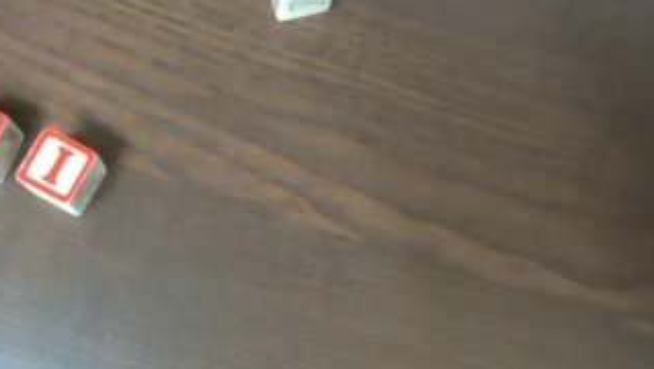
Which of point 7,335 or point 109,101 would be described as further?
point 109,101

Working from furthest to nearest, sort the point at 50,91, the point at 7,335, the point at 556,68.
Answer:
1. the point at 556,68
2. the point at 50,91
3. the point at 7,335

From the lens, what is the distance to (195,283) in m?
0.335

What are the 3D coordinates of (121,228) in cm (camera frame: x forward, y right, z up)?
(33.6, -10.7, -2.3)

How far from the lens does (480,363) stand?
1.139 feet

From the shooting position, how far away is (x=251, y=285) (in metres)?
0.339

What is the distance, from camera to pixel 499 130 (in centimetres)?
38.0

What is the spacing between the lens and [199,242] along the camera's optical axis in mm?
341

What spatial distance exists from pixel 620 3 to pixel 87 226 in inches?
12.60

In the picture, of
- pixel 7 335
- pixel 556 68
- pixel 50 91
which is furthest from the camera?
pixel 556 68

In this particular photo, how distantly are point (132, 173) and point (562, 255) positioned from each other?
0.756 ft

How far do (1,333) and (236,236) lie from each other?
13.1 centimetres

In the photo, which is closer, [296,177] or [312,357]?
[312,357]

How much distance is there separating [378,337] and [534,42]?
0.186m

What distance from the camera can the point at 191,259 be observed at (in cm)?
33.8

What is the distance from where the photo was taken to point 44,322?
1.044 ft

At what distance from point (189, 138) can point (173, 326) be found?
0.100 meters

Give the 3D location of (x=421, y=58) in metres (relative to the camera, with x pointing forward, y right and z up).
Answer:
(0.384, 0.050, 0.068)

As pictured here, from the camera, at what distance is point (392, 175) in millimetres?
365

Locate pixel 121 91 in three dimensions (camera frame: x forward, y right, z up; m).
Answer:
(0.354, -0.111, 0.051)

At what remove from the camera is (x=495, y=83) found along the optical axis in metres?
0.387

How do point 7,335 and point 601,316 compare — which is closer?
point 7,335

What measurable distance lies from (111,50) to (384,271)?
18.9 cm
